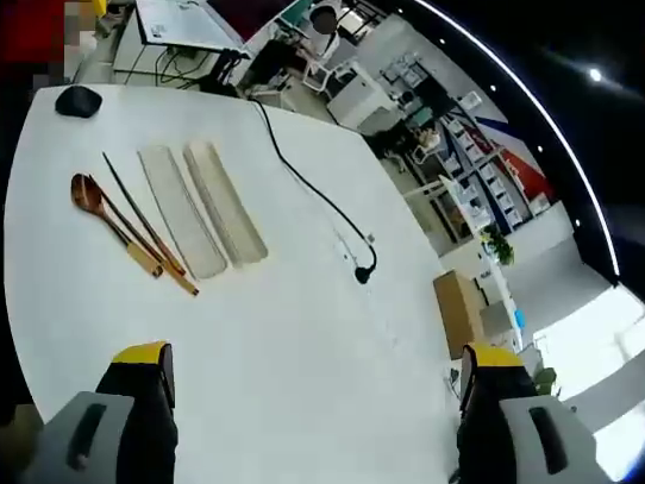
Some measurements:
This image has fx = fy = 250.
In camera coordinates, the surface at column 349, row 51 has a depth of 2.429 m.
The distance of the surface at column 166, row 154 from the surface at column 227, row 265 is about 0.216 m.
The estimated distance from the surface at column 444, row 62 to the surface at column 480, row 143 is 1.913 m.
